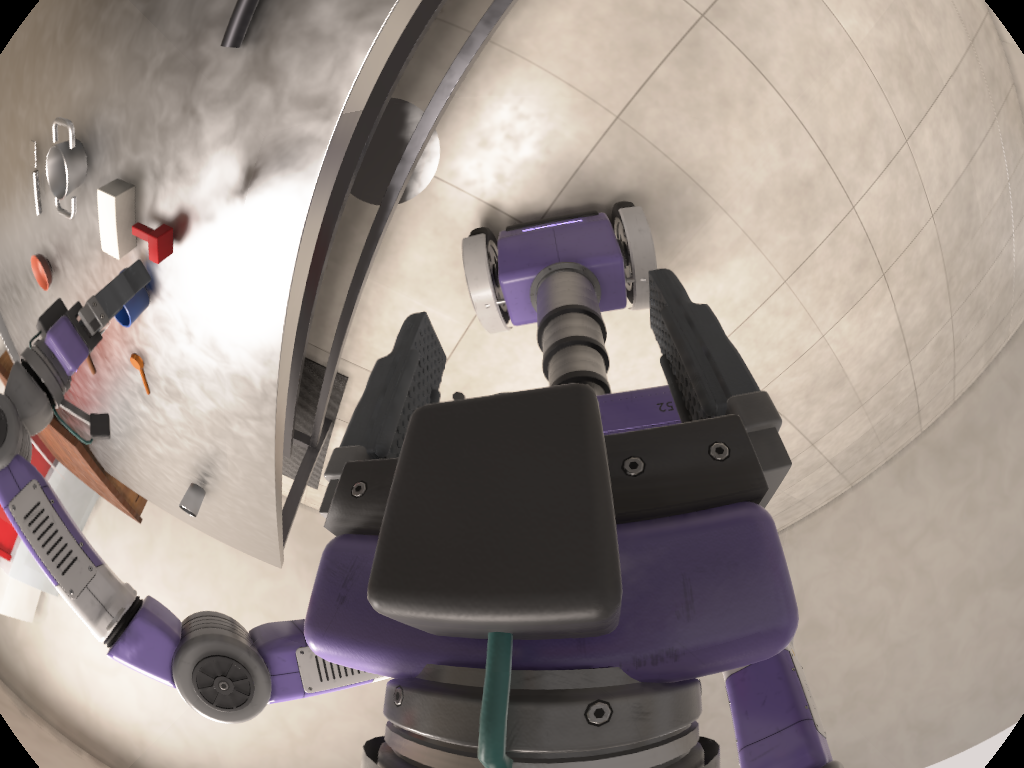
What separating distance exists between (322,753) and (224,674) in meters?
3.262

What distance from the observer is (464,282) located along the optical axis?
54.23 inches

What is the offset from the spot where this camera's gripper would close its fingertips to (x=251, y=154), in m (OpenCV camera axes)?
(-0.276, -0.203, 0.098)

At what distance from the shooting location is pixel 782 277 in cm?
123.7

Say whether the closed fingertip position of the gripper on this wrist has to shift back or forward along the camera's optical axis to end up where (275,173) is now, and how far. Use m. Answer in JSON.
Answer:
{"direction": "forward", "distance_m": 0.117}

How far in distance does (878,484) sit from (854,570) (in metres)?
0.901

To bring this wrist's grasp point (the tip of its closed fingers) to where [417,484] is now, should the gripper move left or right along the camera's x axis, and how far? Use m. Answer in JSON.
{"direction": "left", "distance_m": 0.025}

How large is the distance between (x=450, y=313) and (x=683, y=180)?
1040mm

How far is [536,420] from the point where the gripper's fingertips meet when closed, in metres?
0.109

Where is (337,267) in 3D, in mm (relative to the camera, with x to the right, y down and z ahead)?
(-711, -475, 1329)

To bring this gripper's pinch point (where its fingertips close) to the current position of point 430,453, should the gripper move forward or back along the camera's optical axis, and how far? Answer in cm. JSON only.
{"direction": "back", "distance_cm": 10.3}

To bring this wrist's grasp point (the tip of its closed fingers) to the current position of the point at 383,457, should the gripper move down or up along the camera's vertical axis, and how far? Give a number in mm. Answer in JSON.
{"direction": "down", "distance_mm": 52}

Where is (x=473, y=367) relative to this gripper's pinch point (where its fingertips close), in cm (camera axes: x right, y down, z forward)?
(-18.9, -4.7, 152.6)

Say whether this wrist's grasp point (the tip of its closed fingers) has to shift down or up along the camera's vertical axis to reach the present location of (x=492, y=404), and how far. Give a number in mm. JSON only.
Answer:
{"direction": "down", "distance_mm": 33}

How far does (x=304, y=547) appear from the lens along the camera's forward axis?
269.1cm

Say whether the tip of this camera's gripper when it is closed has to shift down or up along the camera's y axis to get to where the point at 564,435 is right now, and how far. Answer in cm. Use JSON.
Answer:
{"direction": "down", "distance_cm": 3.6}

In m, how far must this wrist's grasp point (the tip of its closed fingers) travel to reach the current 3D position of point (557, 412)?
0.108

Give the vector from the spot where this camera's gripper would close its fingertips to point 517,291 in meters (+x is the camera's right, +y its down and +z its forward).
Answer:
(0.003, -0.225, 0.831)

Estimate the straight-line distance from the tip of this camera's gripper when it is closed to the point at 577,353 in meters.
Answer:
0.561

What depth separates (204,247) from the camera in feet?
1.051
